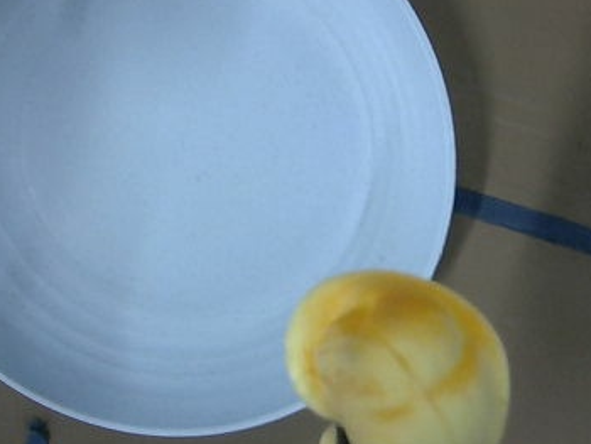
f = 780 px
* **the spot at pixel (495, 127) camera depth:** 27.7 cm.
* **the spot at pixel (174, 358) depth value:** 31.1 cm.
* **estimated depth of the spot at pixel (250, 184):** 29.1 cm.
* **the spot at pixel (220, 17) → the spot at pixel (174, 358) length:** 13.2 cm.
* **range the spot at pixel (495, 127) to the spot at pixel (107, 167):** 14.4 cm.
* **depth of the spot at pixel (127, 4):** 27.1 cm.
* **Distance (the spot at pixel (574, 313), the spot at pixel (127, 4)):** 20.1 cm.
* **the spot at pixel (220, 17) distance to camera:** 27.1 cm.
